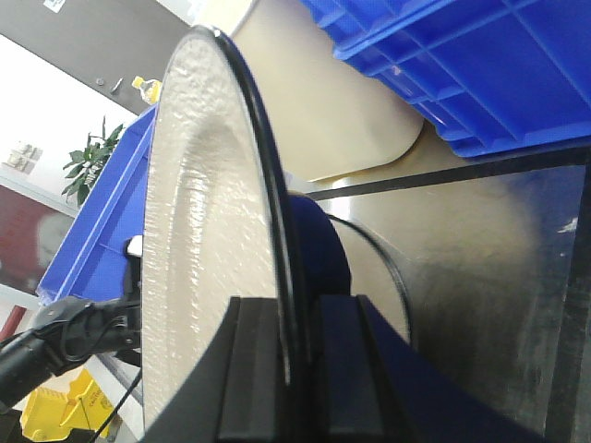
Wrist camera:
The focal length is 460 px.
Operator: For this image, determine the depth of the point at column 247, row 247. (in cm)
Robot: Approx. 18.7 cm.
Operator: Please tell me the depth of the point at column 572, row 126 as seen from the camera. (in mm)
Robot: Approx. 353 mm.
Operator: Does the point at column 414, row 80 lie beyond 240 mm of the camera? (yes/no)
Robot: Yes.
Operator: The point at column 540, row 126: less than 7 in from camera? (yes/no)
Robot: No.
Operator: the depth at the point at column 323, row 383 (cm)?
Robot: Approx. 8.3 cm.
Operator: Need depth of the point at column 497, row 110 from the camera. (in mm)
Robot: Approx. 368 mm.
